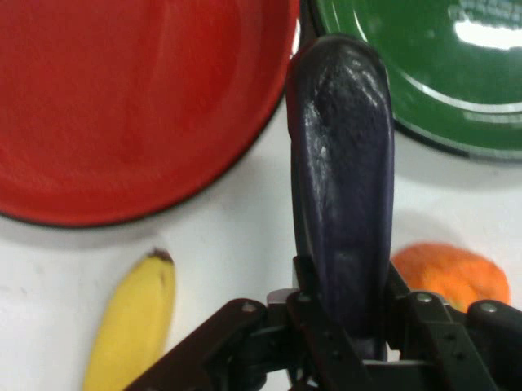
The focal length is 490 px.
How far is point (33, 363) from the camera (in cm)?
29.6
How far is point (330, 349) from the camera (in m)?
0.10
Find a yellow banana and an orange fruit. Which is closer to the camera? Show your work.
Yellow banana: pixel (134, 321), depth ≈ 26.7 cm
Orange fruit: pixel (452, 274), depth ≈ 23.6 cm
Comparison: 23.6 < 26.7
Answer: orange fruit
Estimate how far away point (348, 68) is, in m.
0.14
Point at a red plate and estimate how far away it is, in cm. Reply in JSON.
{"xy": [123, 105], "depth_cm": 29.9}
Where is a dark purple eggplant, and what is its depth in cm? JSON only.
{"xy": [342, 186], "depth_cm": 15.0}
